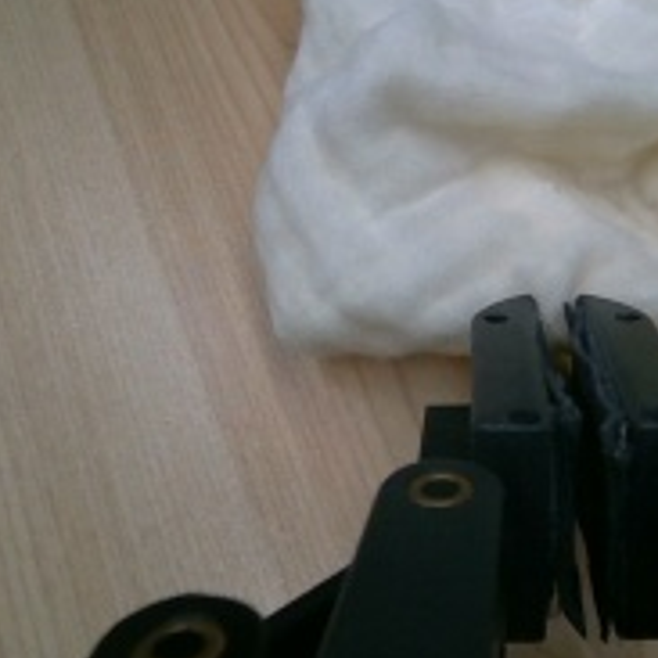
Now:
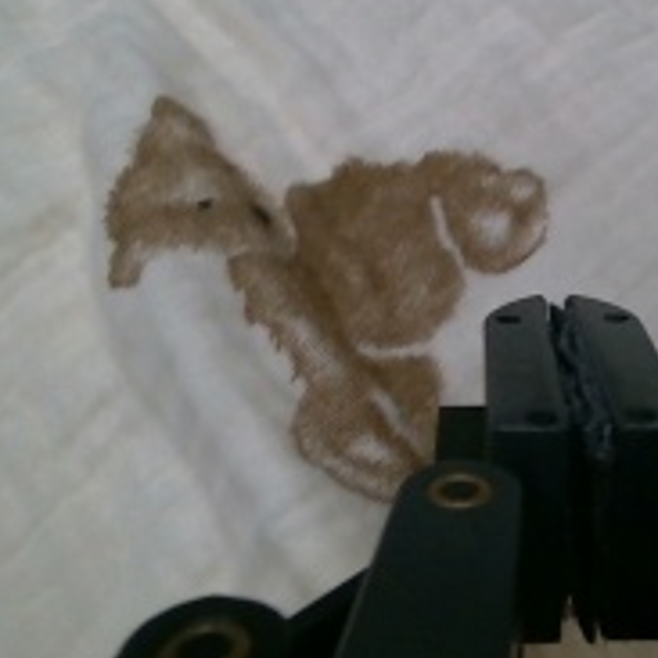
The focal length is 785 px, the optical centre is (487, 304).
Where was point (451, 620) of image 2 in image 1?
on the gripper
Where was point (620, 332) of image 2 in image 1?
on the gripper
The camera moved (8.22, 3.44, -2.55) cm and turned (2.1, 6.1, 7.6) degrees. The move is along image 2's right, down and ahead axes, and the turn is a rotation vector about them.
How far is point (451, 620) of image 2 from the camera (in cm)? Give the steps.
Match in image 1: it moves with the camera, so can't triangulate
Depth ≈ 5.4 cm
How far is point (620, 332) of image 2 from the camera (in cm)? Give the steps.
Match in image 1: it moves with the camera, so can't triangulate
Depth ≈ 9.0 cm
